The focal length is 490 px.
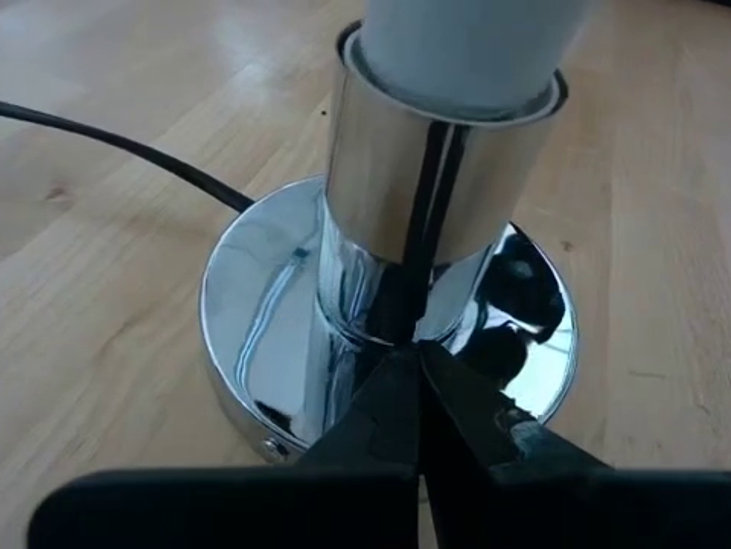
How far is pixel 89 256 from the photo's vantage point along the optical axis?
0.176m

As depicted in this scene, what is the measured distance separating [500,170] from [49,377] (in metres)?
0.142

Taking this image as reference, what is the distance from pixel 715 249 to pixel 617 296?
62 mm

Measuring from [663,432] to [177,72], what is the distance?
263mm

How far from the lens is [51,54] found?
24.8cm

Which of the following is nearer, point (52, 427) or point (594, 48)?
point (52, 427)

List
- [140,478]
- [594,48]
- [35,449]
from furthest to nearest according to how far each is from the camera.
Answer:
[594,48], [35,449], [140,478]

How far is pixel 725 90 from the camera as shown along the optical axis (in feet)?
0.985

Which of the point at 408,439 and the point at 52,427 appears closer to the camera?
the point at 408,439

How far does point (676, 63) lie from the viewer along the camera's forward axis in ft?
1.038

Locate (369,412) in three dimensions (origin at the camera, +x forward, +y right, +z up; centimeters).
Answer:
(7.2, 0.1, -2.0)

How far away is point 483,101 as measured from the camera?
0.078m

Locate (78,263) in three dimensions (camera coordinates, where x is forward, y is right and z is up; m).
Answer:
(0.174, -0.101, 0.004)

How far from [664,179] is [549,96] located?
193 mm

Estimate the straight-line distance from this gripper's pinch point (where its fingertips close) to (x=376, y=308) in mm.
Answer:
15

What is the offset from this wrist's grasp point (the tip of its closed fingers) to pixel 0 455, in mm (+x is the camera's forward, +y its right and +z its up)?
(23, -110, -29)

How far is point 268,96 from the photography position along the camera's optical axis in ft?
0.814

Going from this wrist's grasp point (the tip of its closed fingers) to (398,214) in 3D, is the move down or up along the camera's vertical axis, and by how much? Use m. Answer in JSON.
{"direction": "up", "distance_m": 0.031}

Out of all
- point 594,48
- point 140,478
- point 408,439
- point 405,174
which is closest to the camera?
point 140,478

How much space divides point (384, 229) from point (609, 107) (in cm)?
23.7

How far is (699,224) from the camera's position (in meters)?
0.219

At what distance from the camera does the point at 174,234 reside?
7.36 inches

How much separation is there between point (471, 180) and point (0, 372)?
148 millimetres

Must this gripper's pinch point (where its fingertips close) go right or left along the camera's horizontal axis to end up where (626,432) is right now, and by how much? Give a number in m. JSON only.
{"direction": "right", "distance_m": 0.071}

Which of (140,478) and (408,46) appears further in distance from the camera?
(408,46)

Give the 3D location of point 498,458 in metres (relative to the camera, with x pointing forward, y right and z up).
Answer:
(0.060, 0.016, -0.023)

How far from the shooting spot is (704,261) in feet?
0.675
